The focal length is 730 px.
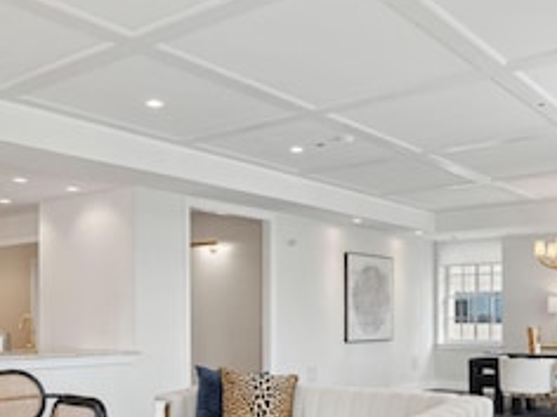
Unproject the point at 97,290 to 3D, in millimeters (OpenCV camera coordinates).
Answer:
(-1760, 831, 7152)

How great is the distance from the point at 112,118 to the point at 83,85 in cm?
78

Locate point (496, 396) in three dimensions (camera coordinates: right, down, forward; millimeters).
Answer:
(2915, 2520, 9359)

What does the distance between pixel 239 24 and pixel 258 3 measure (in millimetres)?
281

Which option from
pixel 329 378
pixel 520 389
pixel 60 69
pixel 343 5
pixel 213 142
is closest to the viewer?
pixel 343 5

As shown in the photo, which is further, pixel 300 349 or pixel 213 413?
pixel 300 349

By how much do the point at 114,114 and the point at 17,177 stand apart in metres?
1.91

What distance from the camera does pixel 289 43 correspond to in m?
4.15

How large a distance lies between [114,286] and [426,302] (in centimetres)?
592

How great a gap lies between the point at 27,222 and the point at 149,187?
12.7 feet

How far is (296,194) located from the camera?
25.8 feet

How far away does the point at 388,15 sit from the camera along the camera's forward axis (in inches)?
149

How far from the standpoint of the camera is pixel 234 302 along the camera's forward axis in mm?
9047

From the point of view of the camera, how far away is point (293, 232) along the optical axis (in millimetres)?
8892

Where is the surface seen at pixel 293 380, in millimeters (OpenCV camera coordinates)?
(106, 1174, 4821)

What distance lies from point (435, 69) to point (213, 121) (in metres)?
1.83

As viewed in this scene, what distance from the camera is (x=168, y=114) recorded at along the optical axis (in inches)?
216

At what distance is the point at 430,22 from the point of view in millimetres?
3858

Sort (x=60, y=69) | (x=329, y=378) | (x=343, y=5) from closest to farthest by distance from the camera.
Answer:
1. (x=343, y=5)
2. (x=60, y=69)
3. (x=329, y=378)

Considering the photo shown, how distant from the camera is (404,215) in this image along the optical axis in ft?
32.3

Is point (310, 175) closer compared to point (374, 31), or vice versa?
point (374, 31)

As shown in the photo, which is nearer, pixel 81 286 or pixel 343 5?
pixel 343 5

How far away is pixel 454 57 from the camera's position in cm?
435
